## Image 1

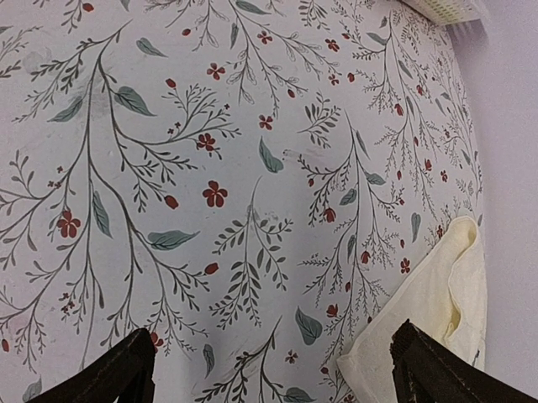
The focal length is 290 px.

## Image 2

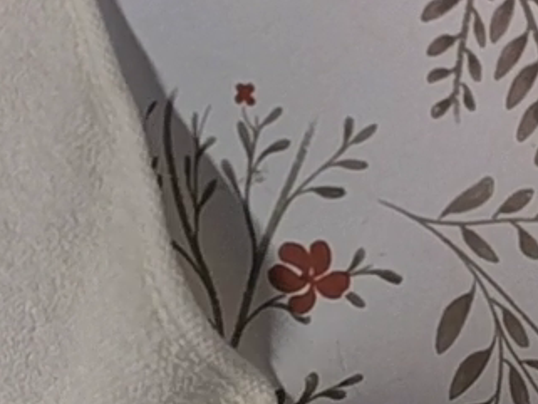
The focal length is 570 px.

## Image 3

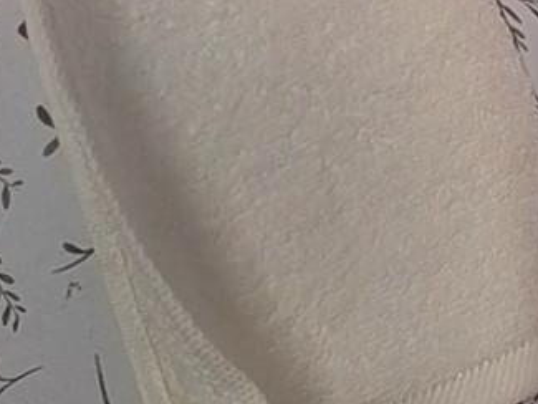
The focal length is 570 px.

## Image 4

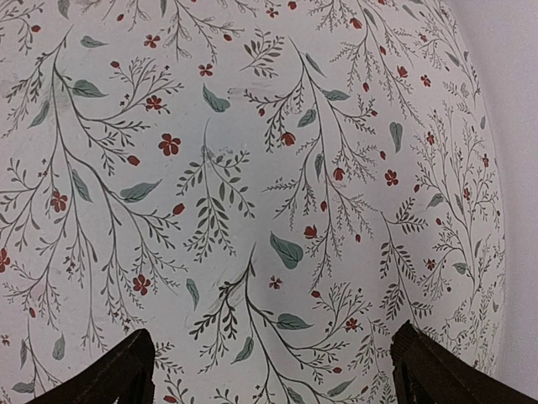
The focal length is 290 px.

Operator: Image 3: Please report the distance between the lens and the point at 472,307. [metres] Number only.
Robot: 0.136
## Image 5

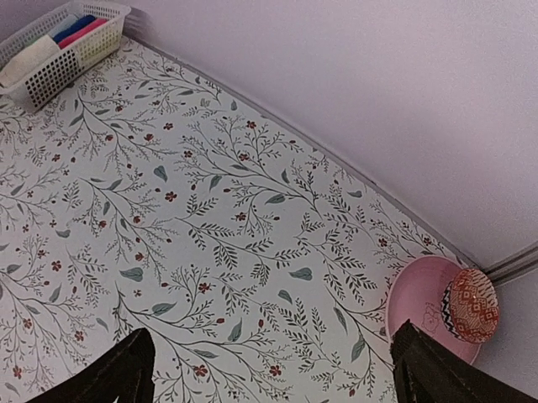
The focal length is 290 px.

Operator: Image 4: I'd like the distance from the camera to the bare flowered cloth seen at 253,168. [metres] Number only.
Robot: 0.219
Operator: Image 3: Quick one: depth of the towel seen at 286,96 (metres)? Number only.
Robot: 0.134
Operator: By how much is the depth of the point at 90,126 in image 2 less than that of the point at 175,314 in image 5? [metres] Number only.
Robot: 0.215
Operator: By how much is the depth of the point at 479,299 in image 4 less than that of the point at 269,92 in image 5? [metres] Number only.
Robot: 0.199
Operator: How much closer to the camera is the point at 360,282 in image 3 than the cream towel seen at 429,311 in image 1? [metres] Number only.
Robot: 0.135
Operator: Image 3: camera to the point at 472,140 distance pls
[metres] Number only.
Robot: 0.138
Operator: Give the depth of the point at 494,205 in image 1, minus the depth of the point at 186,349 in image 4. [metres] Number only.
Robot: 0.183
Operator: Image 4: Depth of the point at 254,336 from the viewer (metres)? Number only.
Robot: 0.211
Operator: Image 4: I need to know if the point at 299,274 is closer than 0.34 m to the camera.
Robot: yes
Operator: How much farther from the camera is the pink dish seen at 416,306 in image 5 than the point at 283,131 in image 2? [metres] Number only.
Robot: 0.270
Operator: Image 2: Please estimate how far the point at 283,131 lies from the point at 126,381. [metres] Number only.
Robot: 0.057
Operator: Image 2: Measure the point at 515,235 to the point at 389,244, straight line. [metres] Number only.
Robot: 0.020
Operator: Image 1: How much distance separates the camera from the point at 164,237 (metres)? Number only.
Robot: 0.166
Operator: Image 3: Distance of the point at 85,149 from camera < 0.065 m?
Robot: no
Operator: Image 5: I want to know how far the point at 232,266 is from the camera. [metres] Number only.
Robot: 0.366
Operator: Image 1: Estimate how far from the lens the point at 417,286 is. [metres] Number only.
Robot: 0.261
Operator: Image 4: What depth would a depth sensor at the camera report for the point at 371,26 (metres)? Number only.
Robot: 0.269
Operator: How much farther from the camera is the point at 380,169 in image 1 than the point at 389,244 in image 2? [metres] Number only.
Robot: 0.170
